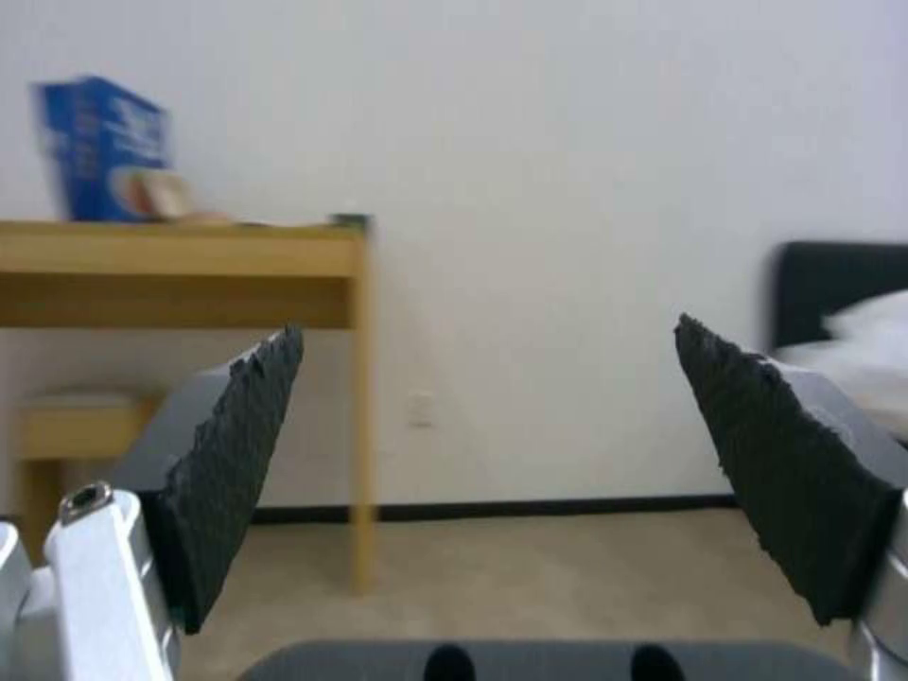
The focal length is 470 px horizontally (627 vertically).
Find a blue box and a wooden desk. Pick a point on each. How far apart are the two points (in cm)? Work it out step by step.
Blue box: at (104, 148), depth: about 130.3 cm
Wooden desk: at (189, 254), depth: about 127.0 cm
Gap across the image: about 35.0 cm
Depth gap = 130.3 - 127.0 = 3.3 cm
Total distance = sqrt(gap across the image^2 + depth gap^2) = sqrt(35.0^2 + 3.3^2) = 35.2 cm
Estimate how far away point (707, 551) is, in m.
1.562
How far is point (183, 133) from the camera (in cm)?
165.6
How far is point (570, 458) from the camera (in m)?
1.892
